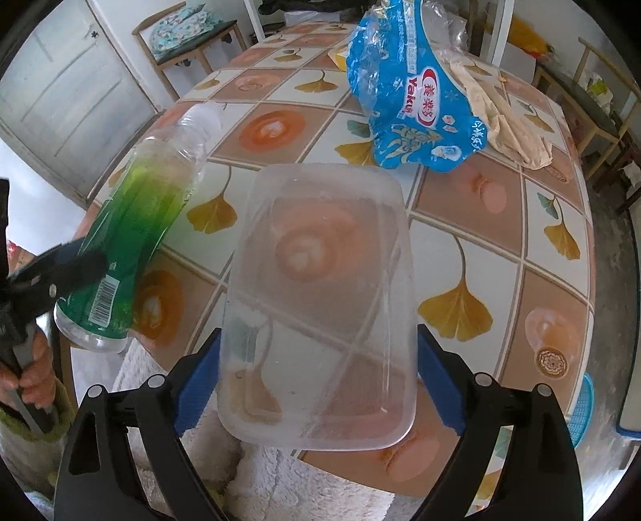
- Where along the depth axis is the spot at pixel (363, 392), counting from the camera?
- 12.5 centimeters.
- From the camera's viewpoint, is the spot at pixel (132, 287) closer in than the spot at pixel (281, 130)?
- Yes.
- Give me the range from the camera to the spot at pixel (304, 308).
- 14.8 centimeters.
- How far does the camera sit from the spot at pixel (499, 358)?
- 11.8 centimeters.
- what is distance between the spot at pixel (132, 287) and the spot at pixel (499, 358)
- 26.0 centimeters.
